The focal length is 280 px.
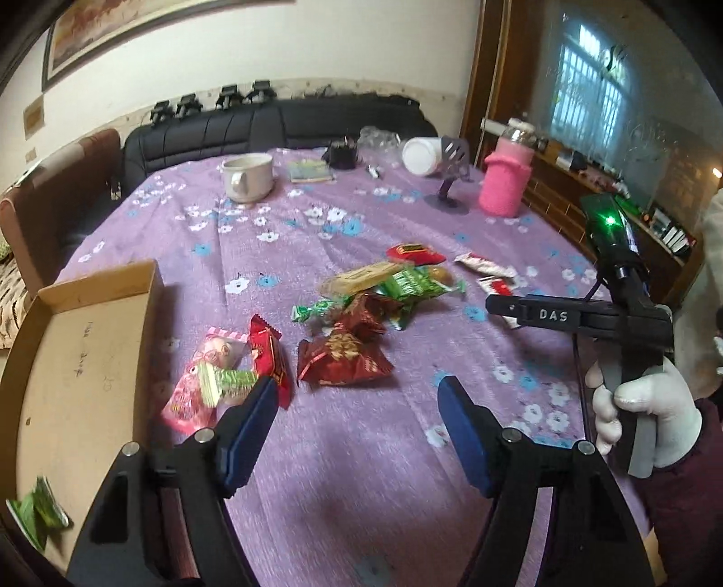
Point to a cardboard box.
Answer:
(77, 361)

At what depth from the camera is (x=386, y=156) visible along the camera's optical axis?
0.536 metres

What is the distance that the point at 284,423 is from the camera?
17.1 centimetres

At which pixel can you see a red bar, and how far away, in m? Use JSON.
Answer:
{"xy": [269, 357], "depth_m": 0.180}

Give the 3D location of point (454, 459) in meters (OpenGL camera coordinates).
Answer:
(0.065, -0.104, -0.160)

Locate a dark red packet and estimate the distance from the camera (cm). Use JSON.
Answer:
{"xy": [341, 361], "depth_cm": 18.1}

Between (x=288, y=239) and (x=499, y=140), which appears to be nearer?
(x=288, y=239)

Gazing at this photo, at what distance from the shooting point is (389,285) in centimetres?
24.1

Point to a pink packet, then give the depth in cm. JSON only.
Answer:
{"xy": [194, 385], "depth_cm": 16.0}

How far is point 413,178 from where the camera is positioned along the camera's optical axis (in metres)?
0.524

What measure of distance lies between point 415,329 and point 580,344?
8.00 inches

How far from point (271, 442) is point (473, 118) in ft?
5.876

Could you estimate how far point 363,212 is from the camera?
1.255 ft

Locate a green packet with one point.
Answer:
[39,510]

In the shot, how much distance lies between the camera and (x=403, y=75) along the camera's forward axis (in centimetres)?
126.3

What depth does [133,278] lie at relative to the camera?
0.720 ft

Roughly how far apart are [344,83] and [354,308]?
5.443 ft

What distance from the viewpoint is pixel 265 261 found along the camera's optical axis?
288 mm

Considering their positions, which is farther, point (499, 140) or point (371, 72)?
point (371, 72)

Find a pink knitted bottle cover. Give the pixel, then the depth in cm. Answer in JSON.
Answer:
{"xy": [504, 183], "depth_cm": 39.3}

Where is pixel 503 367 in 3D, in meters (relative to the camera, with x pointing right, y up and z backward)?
(0.127, -0.054, -0.217)

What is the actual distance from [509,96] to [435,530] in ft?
5.541

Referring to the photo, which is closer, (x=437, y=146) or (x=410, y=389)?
(x=410, y=389)
